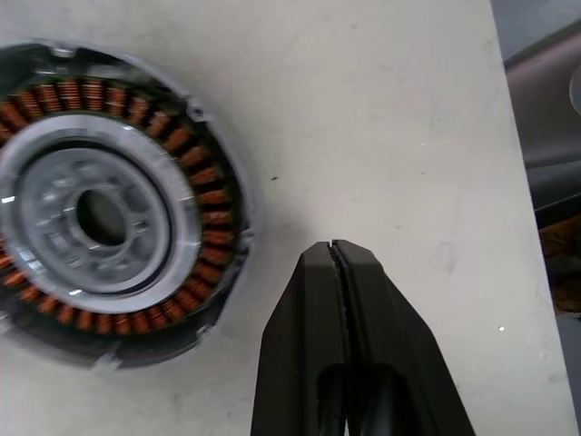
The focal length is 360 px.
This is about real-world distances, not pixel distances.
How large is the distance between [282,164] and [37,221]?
2.96 inches

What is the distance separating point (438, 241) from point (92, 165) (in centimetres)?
10.7

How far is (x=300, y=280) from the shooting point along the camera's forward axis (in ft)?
0.242

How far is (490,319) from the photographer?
12.5cm

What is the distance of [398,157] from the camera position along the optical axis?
0.355 ft

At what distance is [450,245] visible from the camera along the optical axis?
0.116 meters

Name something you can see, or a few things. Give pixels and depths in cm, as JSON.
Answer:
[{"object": "motor housing", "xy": [108, 218], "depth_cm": 11.0}]

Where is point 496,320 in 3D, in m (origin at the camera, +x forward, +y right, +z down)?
(0.125, 0.072, 0.035)

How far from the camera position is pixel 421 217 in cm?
11.4

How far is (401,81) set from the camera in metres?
0.101

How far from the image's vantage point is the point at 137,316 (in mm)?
111

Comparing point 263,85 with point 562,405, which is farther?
point 562,405

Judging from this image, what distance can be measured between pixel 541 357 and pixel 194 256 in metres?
0.128

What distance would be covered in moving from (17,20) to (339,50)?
89 millimetres

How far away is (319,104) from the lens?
10.4cm

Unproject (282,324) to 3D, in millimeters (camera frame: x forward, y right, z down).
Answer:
(66, -2, 19)

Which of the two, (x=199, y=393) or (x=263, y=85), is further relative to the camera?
(x=199, y=393)
